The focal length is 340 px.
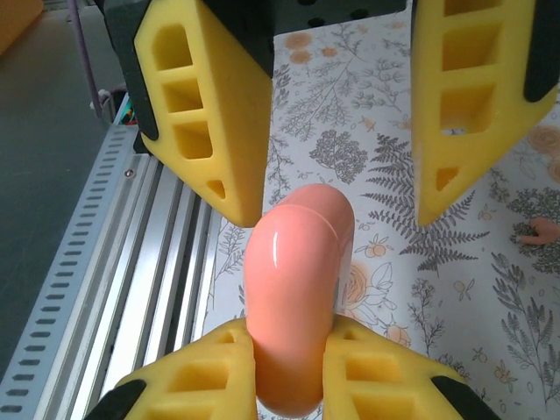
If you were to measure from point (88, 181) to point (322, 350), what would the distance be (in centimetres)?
38.7

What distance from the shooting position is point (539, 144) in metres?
0.329

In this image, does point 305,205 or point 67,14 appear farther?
point 67,14

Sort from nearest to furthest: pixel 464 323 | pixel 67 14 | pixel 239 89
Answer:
pixel 239 89 → pixel 464 323 → pixel 67 14

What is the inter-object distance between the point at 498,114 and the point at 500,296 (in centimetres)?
23.9

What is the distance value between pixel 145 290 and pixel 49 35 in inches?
21.72

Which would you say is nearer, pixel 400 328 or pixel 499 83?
pixel 499 83

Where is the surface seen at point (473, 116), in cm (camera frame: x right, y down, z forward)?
(4.5, -2.2, 7.9)

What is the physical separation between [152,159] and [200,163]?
1.069 ft

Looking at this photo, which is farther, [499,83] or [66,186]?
[66,186]

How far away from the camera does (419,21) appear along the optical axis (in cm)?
7.4

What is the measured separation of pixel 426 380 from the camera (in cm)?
6.2

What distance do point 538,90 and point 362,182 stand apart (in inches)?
10.50

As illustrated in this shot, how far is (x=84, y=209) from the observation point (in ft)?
1.195

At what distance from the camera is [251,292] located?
0.077 meters

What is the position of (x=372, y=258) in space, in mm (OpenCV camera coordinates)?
(79, 41, 289)

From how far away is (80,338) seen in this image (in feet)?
0.940

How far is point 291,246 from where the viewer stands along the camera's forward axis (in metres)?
0.071

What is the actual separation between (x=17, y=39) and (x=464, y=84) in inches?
30.71

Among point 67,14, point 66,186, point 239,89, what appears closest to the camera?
point 239,89

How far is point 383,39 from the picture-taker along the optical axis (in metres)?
0.456

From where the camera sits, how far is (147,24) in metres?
0.086

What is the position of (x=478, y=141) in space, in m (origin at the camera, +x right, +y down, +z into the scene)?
(0.044, -0.015, 0.074)
